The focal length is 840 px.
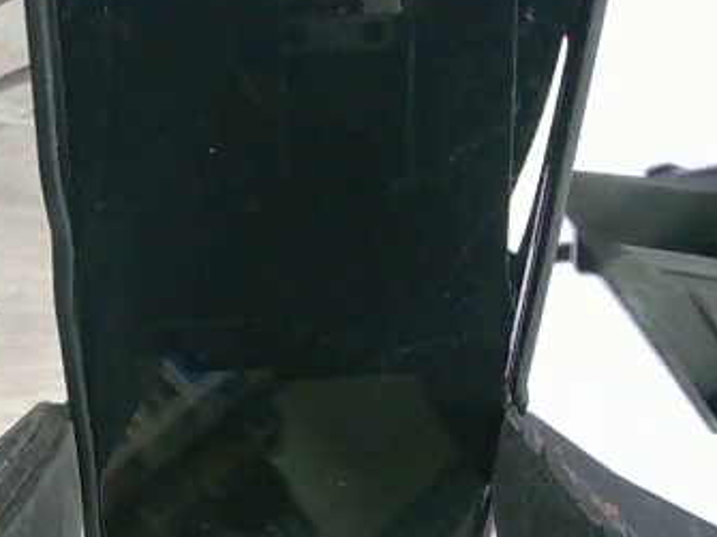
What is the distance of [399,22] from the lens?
11.3cm

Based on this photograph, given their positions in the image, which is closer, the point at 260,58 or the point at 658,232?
the point at 260,58

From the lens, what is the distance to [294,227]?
123 mm

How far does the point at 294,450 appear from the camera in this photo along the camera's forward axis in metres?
0.141

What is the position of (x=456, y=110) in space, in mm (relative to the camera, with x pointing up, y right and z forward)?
(22, 13, 119)

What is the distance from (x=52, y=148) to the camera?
11.4 centimetres

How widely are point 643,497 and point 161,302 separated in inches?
2.83

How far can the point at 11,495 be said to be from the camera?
0.311ft

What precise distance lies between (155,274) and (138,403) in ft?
0.077

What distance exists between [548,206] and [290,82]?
0.042m

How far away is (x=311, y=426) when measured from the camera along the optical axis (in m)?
0.139

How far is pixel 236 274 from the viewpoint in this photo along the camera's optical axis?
0.411 feet

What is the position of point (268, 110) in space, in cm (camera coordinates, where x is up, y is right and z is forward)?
(2.1, -1.2, 11.6)

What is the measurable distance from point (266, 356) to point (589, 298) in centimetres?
78.5

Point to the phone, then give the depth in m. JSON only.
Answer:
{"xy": [294, 229], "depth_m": 0.124}

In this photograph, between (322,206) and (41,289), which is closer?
(322,206)

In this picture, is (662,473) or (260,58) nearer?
(260,58)

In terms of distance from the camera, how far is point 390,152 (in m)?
0.120
